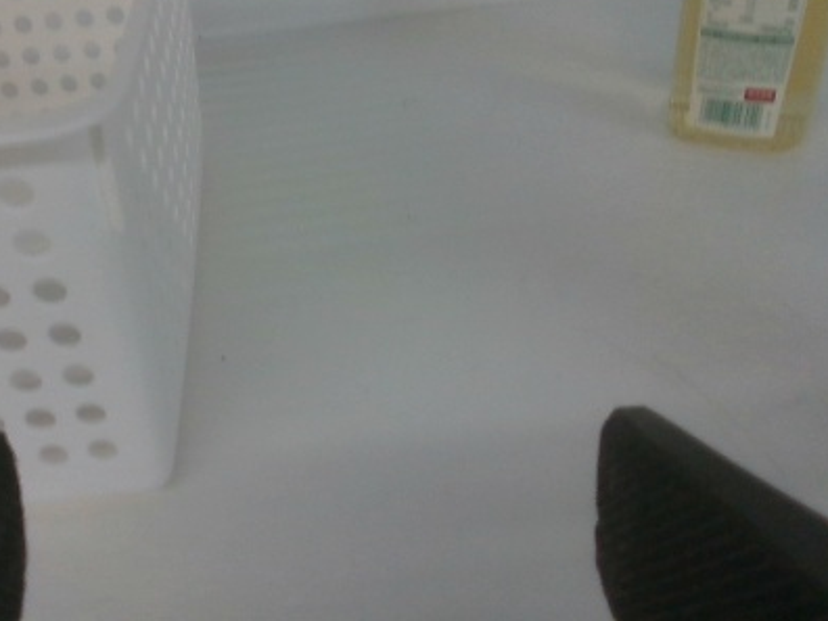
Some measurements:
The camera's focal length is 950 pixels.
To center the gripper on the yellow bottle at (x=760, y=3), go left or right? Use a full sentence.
To bring the tool in line with the yellow bottle at (x=760, y=3), nudge it right.
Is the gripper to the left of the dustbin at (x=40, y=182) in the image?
No.
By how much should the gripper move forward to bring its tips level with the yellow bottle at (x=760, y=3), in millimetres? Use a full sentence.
Depth-wise, along the approach, the yellow bottle at (x=760, y=3) lies in front of the fingers by 309 millimetres.
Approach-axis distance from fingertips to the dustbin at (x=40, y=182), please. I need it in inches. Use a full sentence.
Depth-wise, along the approach, the dustbin at (x=40, y=182) lies in front of the fingers by 5 inches.
